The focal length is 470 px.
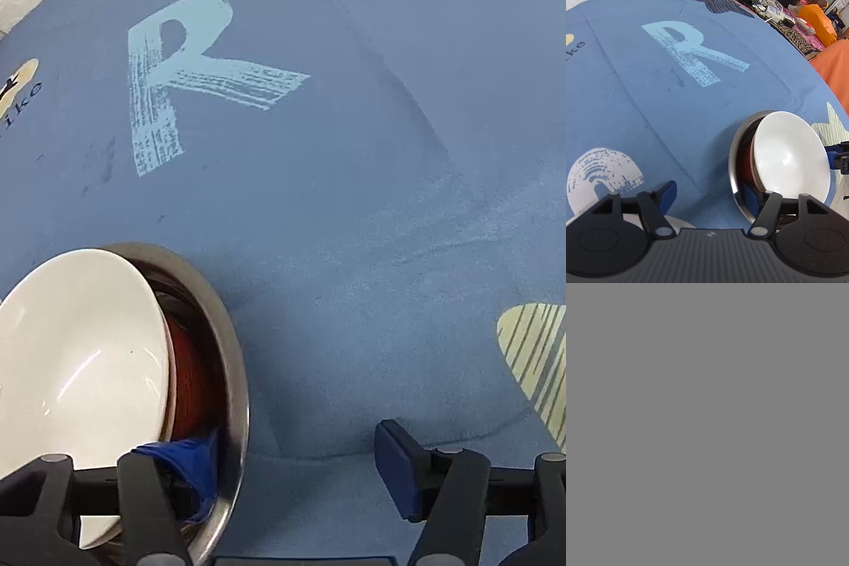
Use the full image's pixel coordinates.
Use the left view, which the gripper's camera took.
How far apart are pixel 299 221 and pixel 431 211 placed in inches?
2.35

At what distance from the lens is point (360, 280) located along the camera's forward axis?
192 mm

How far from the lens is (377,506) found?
0.512 ft

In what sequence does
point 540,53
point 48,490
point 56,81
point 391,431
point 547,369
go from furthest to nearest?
point 56,81 > point 540,53 > point 547,369 > point 391,431 > point 48,490

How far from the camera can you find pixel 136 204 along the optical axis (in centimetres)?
26.9

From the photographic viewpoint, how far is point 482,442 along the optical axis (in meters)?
0.149

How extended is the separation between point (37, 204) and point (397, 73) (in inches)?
10.53

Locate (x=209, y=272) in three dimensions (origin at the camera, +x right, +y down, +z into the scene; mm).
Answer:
(-35, -5, 226)

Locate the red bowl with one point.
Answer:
[191, 381]

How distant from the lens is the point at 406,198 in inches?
7.73

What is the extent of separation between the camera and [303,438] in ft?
0.581

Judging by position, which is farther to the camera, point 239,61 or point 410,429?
point 239,61

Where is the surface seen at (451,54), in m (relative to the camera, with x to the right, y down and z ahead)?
(0.085, -0.119, 0.215)

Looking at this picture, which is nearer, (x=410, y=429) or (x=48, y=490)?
(x=48, y=490)

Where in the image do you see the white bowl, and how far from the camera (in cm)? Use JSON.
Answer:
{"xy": [63, 369], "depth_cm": 17.8}

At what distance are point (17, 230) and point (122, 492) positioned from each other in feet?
1.042

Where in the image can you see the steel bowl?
(236,369)

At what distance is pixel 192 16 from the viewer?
1.104 feet

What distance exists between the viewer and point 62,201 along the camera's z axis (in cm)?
30.9

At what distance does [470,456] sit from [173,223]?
0.654 feet
